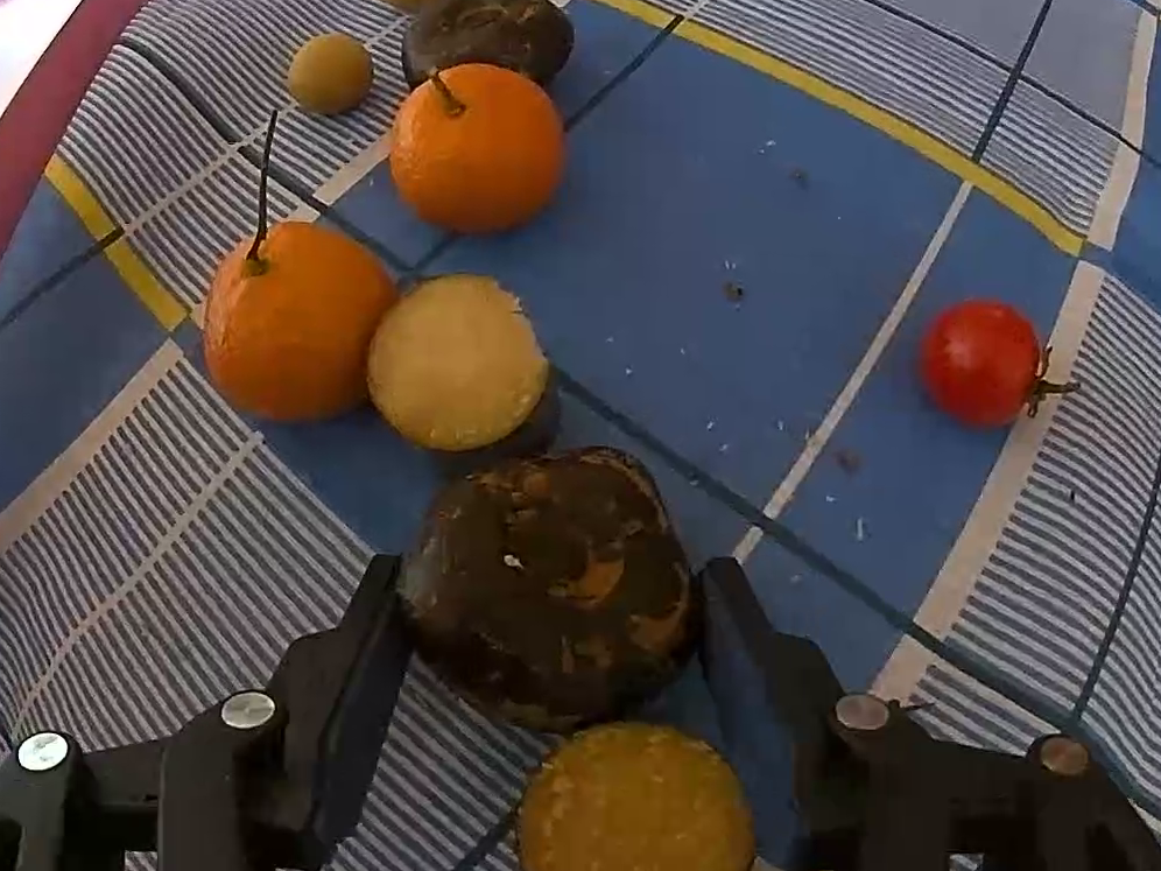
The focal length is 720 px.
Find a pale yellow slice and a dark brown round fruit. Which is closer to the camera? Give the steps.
Pale yellow slice: at (454, 359), depth ≈ 12.5 cm
Dark brown round fruit: at (544, 580), depth ≈ 10.3 cm
Compare the depths: 10.3 < 12.5
Closer: dark brown round fruit
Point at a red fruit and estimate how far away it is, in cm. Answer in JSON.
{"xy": [985, 359], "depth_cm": 12.0}
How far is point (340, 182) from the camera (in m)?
0.178
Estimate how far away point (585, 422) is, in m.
0.144
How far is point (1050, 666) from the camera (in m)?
0.107
